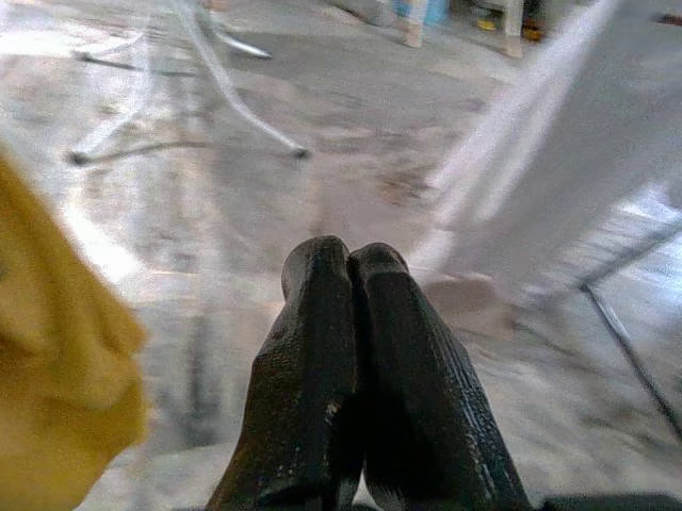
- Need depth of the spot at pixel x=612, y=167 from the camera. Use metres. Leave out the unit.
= 0.675
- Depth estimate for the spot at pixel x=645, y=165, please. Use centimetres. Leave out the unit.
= 67.2
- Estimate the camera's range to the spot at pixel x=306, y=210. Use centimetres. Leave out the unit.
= 111.6
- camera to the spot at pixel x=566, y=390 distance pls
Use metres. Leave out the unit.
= 0.920
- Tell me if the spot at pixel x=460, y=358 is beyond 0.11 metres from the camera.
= No.
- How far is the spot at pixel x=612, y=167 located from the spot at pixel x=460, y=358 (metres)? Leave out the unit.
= 0.751
